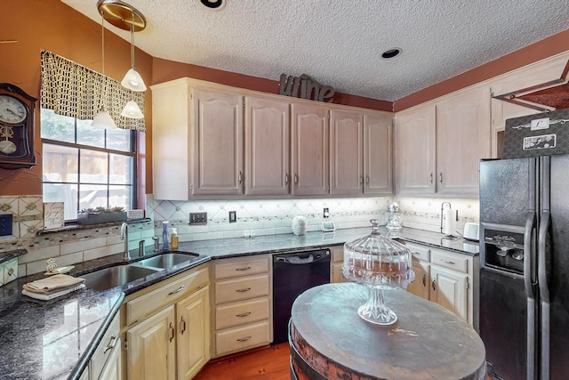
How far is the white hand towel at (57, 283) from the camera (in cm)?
128.5
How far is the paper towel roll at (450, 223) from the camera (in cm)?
268.8
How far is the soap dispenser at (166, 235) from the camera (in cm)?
224.0
